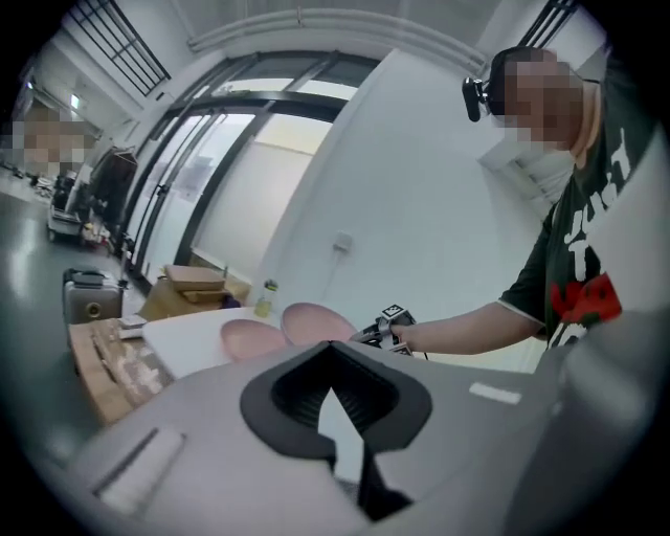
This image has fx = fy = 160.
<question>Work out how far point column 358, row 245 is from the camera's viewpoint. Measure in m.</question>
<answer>0.849 m.</answer>
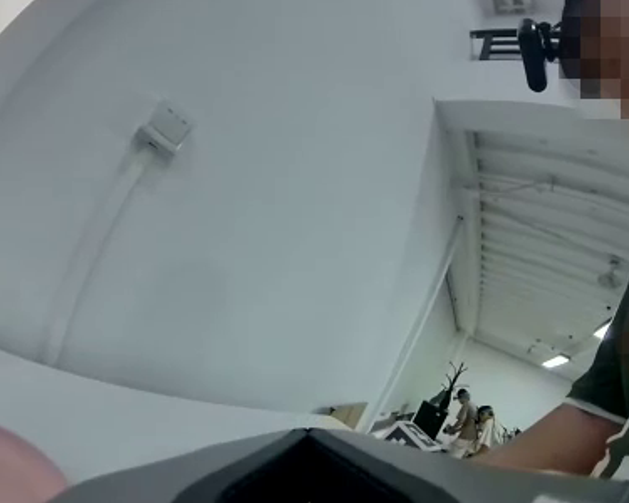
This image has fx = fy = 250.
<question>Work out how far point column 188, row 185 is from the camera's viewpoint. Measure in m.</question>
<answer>0.513 m.</answer>
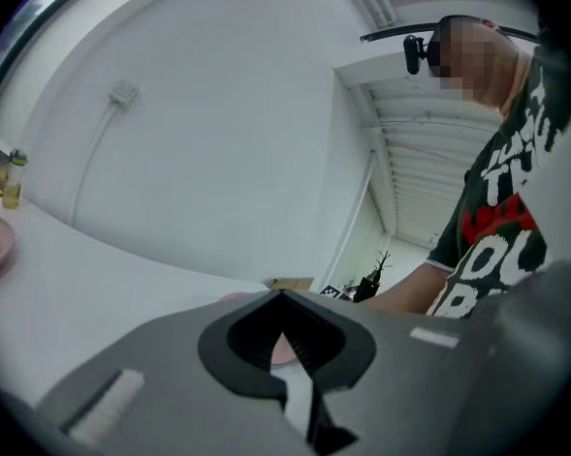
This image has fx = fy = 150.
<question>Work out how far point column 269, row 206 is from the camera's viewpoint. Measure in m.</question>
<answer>0.819 m.</answer>
